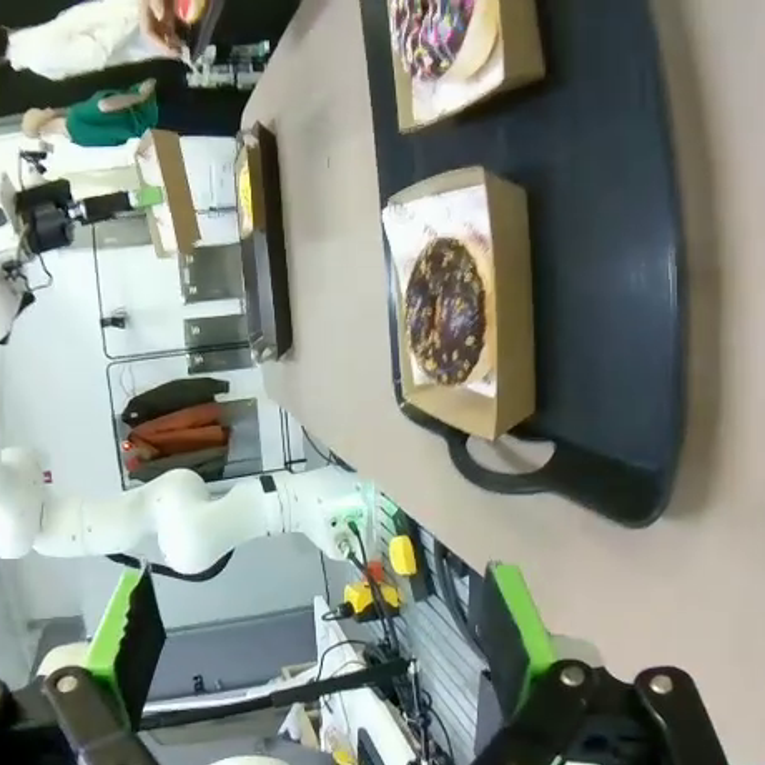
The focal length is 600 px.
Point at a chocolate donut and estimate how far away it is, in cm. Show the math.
Position in the image: (446, 286)
Edge pixels: (445, 238), (445, 383)
Span in the image = 383 − 238 = 145 px
Real span ≈ 9.1 cm
Depth = focal length × real span ÷ span in the image = 600 × 9.1 ÷ 145 = 37.7 cm
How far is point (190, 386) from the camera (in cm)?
440.9
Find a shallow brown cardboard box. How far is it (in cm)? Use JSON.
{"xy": [488, 416], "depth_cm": 34.0}
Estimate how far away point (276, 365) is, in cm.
109.1
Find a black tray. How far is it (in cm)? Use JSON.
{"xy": [579, 137], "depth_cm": 25.3}
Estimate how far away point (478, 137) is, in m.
0.341
